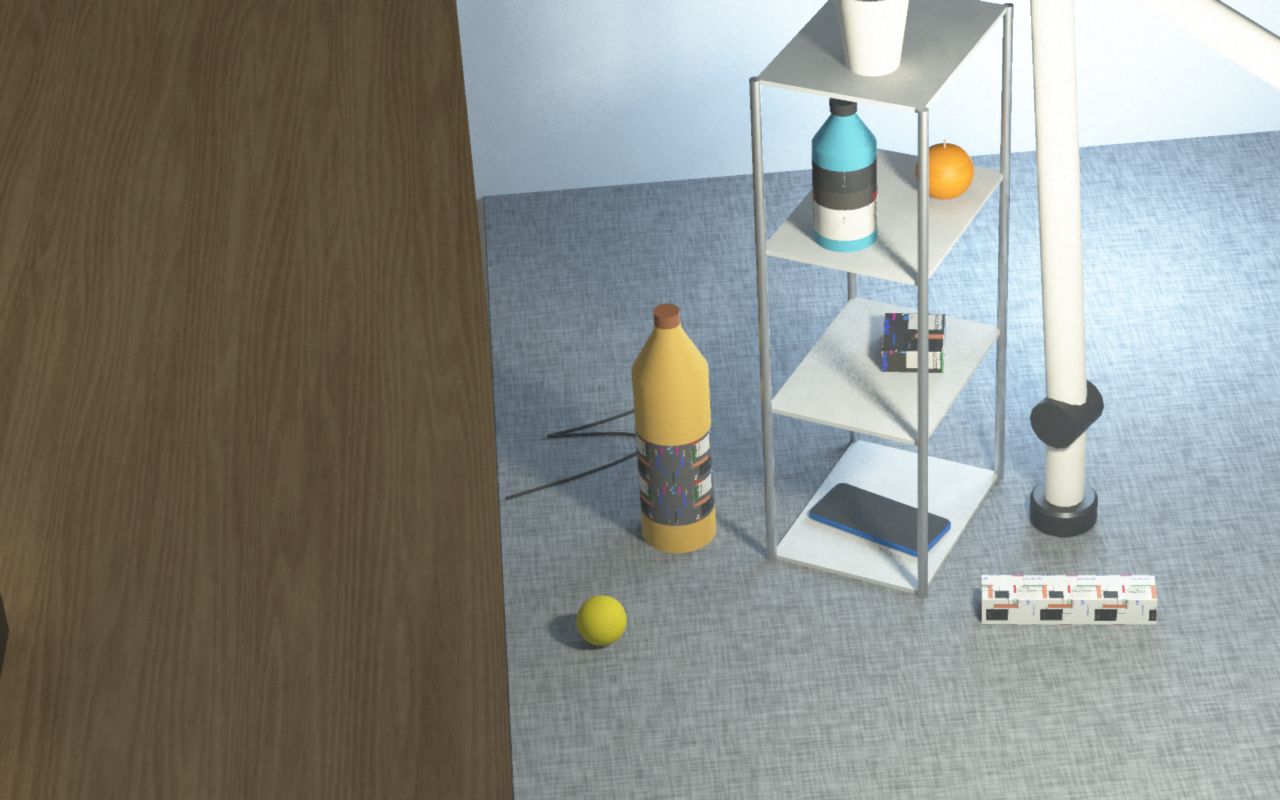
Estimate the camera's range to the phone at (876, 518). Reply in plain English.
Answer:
By my estimate, the phone at (876, 518) is 3.38m from the camera.
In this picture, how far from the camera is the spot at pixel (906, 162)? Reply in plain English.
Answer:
The distance from the camera to the spot at pixel (906, 162) comes out to 3.25m.
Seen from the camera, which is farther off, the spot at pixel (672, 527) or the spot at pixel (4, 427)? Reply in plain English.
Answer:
Of the spot at pixel (672, 527) and the spot at pixel (4, 427), the more distant from the viewpoint is the spot at pixel (4, 427).
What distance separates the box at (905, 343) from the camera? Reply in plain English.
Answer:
The box at (905, 343) lies at roughly 3.27m from the camera.
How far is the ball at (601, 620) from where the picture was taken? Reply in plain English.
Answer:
The estimated depth of the ball at (601, 620) from the camera is 3.20m.
